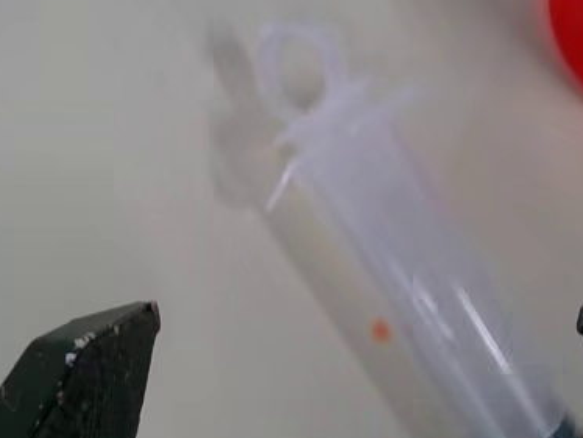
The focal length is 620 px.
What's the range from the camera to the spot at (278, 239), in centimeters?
The spot at (278, 239) sits about 17.2 centimeters away.
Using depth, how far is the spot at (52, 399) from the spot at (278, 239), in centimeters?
11.0 centimeters
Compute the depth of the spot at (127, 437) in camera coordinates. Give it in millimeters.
The spot at (127, 437) sits about 85 millimeters away.
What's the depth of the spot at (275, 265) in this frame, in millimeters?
Depth: 171 millimeters.
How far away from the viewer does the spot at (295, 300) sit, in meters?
0.170 meters or so.
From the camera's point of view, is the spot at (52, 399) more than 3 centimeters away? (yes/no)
Yes.
